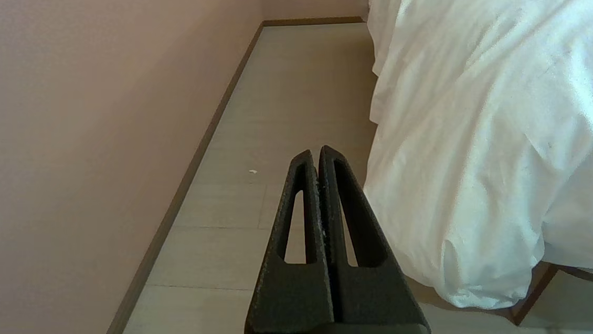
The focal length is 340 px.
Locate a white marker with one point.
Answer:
no white marker visible
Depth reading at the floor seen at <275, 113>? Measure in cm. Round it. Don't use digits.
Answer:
one hundred forty-nine centimetres
